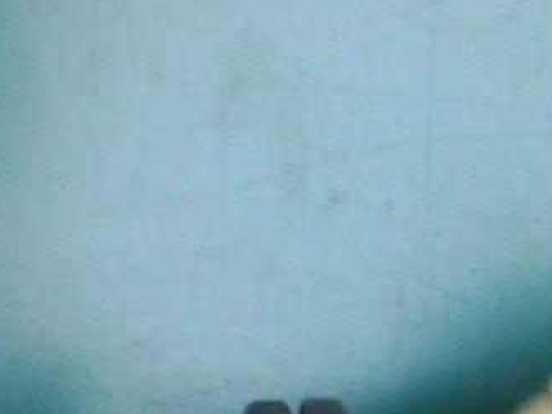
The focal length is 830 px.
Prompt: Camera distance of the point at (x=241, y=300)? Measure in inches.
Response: Roughly 8.7 inches.

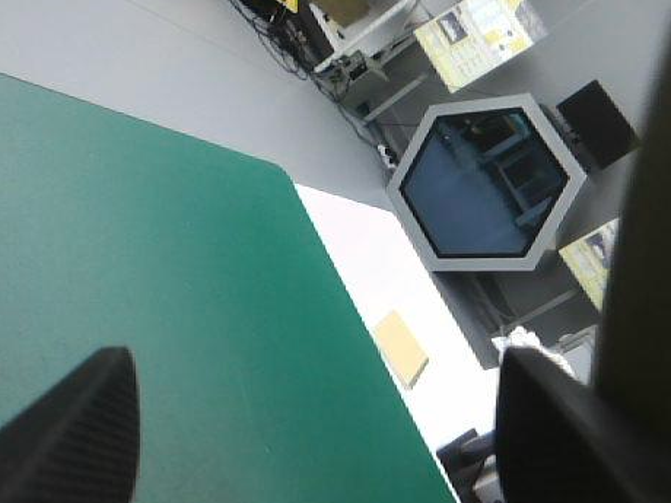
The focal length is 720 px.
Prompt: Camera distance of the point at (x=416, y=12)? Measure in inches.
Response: Roughly 181.9 inches.

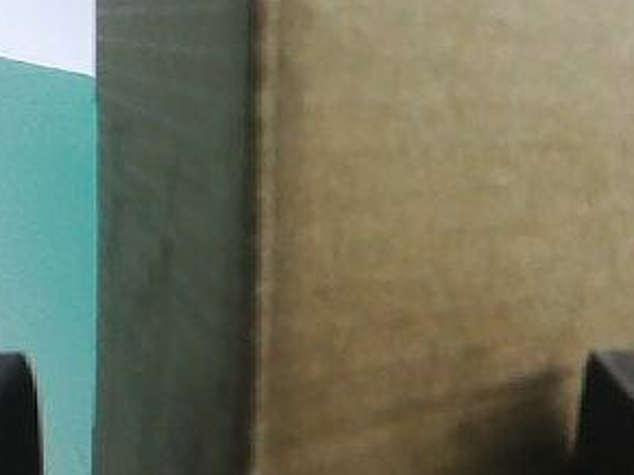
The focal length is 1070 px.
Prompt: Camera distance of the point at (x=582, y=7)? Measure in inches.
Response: Roughly 4.7 inches.

